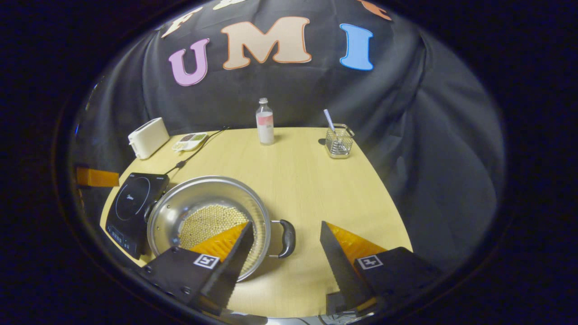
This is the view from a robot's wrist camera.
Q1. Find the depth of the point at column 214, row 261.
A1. 64 millimetres.

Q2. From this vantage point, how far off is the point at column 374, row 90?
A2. 496 millimetres.

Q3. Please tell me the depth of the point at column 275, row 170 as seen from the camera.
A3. 438 millimetres.

